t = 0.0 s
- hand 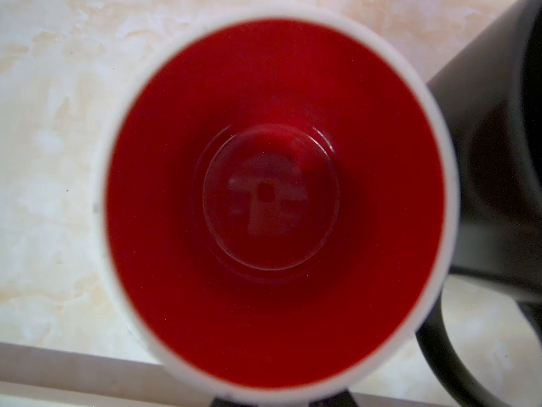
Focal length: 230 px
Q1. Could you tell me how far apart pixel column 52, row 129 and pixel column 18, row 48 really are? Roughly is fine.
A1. It's about 6 cm.

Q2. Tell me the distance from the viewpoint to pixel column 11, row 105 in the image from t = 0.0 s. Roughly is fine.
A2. Its depth is about 14 cm.

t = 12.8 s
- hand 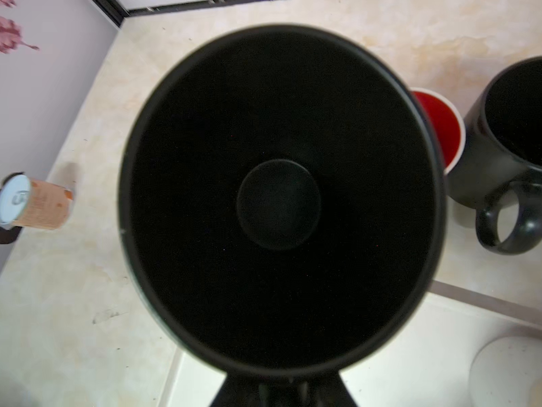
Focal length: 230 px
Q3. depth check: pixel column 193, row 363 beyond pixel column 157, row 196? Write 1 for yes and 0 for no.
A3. 1

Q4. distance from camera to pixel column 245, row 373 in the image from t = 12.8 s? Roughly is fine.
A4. Close to 6 cm.

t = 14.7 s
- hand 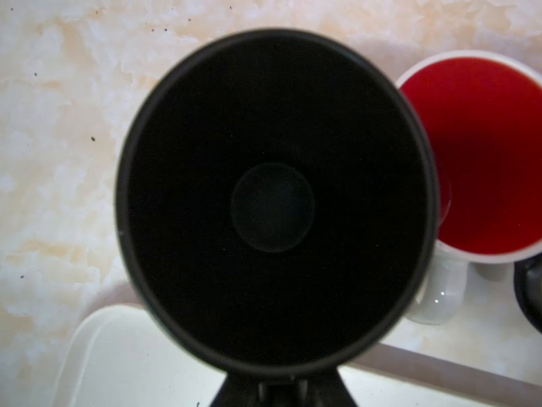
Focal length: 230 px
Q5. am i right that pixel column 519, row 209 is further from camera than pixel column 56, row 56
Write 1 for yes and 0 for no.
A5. 0

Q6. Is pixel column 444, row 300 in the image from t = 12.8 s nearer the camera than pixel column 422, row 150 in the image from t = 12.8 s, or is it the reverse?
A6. Pixel column 422, row 150 in the image from t = 12.8 s is in front.

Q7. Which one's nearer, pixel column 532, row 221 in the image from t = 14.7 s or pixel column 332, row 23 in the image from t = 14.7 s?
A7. Pixel column 532, row 221 in the image from t = 14.7 s is in front.

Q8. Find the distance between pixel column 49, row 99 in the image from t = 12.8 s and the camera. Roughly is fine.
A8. Approximately 50 cm.

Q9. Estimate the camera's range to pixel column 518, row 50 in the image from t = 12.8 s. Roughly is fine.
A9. Its depth is about 23 cm.

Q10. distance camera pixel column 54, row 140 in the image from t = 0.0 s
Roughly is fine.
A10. It's roughly 14 cm from the lens.

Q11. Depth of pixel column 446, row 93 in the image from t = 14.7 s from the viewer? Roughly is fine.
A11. About 11 cm.

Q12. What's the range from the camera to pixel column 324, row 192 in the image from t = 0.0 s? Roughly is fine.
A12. Roughly 13 cm from the viewpoint.

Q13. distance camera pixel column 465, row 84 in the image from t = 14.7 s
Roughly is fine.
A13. Depth: 10 cm.

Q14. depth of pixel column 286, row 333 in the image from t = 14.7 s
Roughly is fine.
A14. It's roughly 7 cm from the lens.

